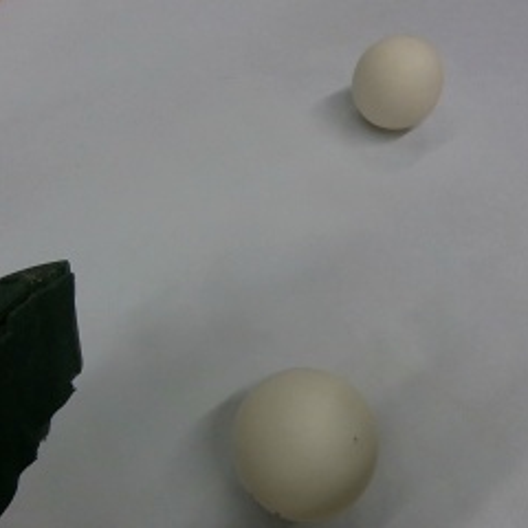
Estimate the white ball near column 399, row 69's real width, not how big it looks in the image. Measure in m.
0.039
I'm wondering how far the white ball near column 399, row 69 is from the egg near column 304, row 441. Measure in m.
0.160
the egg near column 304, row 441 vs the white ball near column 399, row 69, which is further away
white ball
